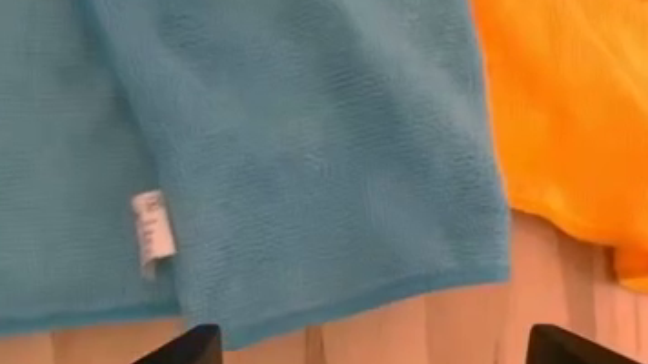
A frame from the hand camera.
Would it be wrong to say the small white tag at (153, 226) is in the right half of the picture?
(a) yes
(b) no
(a) yes
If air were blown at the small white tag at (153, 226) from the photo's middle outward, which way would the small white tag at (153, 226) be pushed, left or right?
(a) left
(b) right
(a) left
